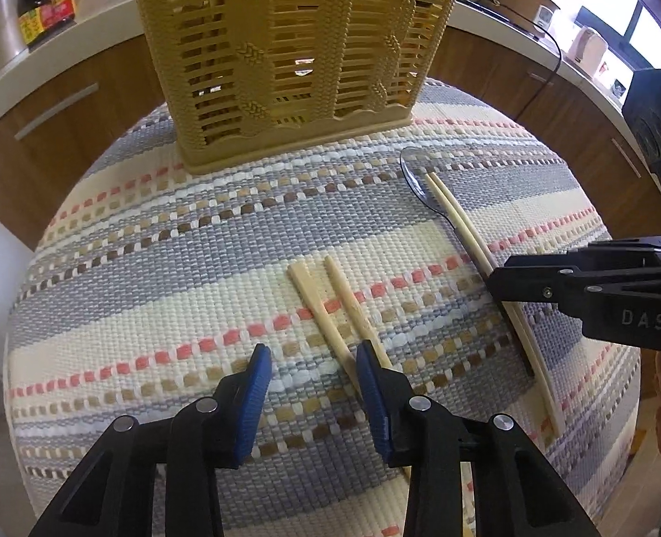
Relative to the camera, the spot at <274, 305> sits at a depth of 5.4 in.
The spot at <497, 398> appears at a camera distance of 5.1 in.
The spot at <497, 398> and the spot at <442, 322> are 2.3 in apart.
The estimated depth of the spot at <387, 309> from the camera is 5.7 in.
